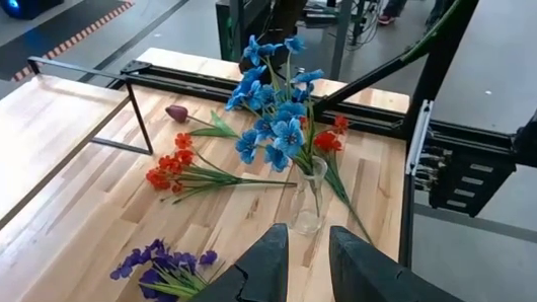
Q: To guard the blue flower seen at x=288, y=142 against a sideways collision with the bloom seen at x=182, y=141, on which side of the blue flower seen at x=288, y=142 should a bumper go, left or right?
A: left
Q: With col = 1 - int(2 * x / width), which index would the bloom get, column 1 or column 0?
A: column 1
Q: Relative to the blue flower seen at x=288, y=142, does the bloom belong to the background or the foreground of the shot?
A: the background
Q: With only the camera's flash lighting them and equally reflective surfaces, which should I tell someone will look dimmer, the blue flower seen at x=288, y=142 or the bloom?
A: the bloom
